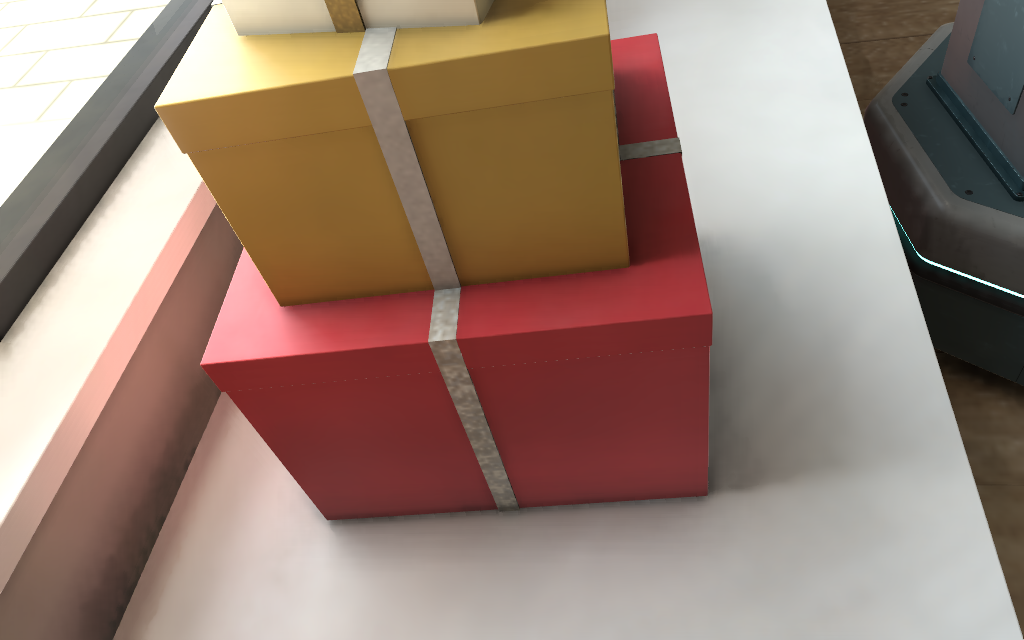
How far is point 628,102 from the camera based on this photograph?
1.577ft

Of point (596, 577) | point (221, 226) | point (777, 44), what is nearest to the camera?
point (596, 577)

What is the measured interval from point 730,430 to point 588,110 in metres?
0.28

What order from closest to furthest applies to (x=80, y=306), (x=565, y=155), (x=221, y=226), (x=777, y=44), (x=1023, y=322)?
(x=565, y=155) → (x=80, y=306) → (x=221, y=226) → (x=777, y=44) → (x=1023, y=322)

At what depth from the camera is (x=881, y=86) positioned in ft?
4.79

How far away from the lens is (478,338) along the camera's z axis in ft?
1.23

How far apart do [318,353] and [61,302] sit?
282mm

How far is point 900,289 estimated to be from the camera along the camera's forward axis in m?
0.57

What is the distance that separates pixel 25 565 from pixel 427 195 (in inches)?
14.32

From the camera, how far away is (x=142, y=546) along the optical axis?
0.58 meters

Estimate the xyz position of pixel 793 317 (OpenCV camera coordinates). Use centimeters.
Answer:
(21.1, -0.2, 57.1)

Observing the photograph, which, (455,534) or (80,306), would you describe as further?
(80,306)

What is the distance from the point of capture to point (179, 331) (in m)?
0.64

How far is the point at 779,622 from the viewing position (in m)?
0.43

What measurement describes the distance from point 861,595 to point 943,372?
2.352 feet

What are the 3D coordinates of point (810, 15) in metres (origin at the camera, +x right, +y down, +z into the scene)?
(0.328, -0.335, 0.836)

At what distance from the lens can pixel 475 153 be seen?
336 millimetres

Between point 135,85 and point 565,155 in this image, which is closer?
point 565,155

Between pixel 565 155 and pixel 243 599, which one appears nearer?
pixel 565 155

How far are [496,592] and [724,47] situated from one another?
0.63m

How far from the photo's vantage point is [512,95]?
1.024 feet

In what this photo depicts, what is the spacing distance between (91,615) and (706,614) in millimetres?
417

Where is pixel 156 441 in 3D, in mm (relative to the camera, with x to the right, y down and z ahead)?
(-281, 96, 602)
